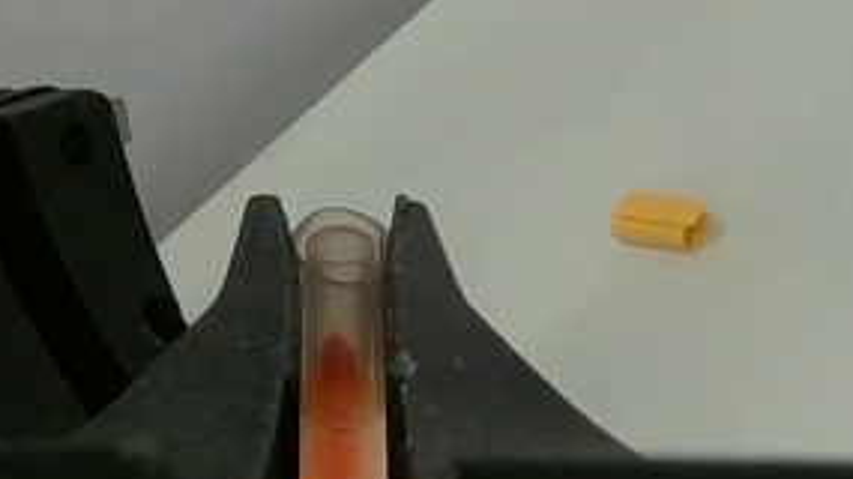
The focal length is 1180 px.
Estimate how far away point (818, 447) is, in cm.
42.7
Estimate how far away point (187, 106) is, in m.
0.780
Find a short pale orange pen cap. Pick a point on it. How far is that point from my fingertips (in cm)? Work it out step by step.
Where the fingertips would meet: at (350, 235), depth: about 14.9 cm
Short pale orange pen cap: at (653, 220), depth: about 53.0 cm
Ahead = object depth - fingertip depth = 53.0 - 14.9 = 38.1 cm
Right of the fingertips: about 13.2 cm
Down from the fingertips: about 4.6 cm
Total distance = sqrt(ahead^2 + right^2 + down^2) = sqrt(38.1^2 + 13.2^2 + 4.6^2) = 40.6 cm
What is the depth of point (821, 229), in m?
0.498
